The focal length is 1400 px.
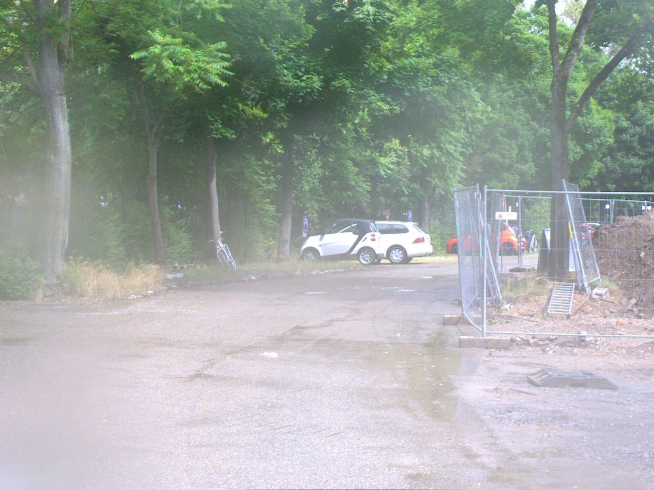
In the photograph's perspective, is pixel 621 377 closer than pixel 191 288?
Yes

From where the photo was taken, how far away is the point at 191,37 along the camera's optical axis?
25.6 m

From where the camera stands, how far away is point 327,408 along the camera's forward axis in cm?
1241

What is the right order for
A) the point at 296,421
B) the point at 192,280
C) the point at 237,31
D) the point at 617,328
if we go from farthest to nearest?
1. the point at 192,280
2. the point at 237,31
3. the point at 617,328
4. the point at 296,421

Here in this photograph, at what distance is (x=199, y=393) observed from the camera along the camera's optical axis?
43.8ft

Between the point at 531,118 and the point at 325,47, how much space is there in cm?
3876

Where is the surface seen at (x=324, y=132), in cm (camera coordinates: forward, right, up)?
(3620, -5, 289)

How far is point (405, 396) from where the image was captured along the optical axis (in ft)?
44.5

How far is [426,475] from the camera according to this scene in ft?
30.4

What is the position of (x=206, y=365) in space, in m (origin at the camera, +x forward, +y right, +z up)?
(15.92, -1.37, -1.36)

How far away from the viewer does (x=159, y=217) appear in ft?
107

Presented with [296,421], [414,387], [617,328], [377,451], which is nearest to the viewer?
[377,451]

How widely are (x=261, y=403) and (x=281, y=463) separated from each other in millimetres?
2937

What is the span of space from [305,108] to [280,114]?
1.23 metres

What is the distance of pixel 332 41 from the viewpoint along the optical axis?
3529 cm

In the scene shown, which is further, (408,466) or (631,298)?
(631,298)

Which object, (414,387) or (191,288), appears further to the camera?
(191,288)

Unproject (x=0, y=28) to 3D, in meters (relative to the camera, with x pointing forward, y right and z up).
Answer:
(23.44, -5.46, 3.59)

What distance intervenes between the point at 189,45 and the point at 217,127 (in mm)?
7315

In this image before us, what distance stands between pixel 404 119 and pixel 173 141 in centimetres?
658

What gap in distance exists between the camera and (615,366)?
16.0 metres

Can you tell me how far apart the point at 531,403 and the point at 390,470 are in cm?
390

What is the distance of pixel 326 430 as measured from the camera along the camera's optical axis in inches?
441
